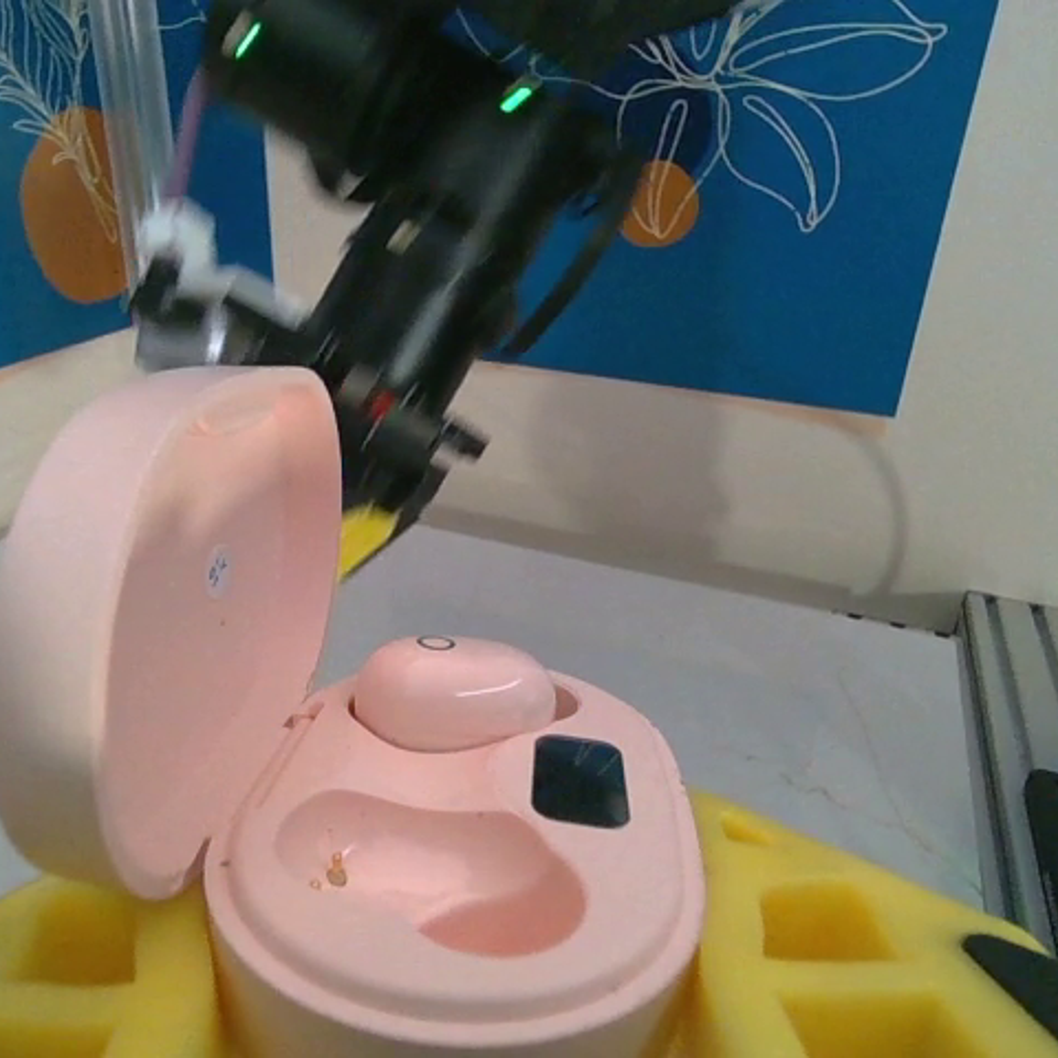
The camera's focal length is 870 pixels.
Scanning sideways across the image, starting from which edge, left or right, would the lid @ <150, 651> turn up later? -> Right
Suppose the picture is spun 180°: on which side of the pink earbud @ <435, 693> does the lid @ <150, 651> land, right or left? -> Right
